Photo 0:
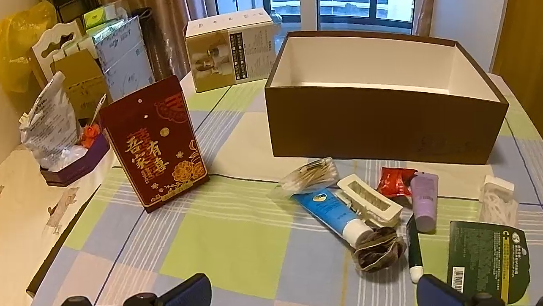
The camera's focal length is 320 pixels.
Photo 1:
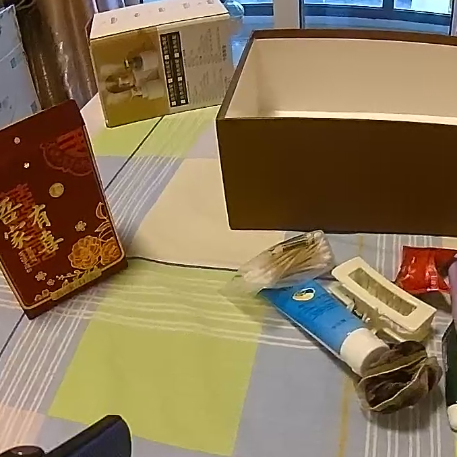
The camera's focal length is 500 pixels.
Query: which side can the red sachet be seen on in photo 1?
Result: right
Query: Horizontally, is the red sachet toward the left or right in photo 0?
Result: right
